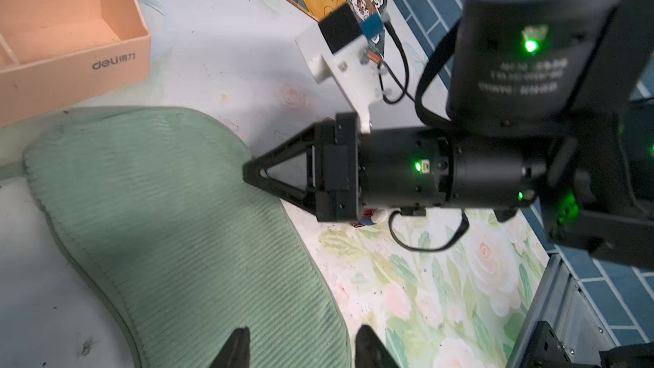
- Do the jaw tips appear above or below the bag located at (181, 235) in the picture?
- below
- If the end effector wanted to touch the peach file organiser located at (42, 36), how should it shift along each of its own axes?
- 19.7 cm to the left, 9.1 cm up, 15.8 cm forward
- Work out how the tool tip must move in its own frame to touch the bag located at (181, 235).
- 9.0 cm to the left, 3.2 cm down, 9.1 cm forward
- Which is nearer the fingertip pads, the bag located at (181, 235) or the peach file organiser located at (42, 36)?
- the bag
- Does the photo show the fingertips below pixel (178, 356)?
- no
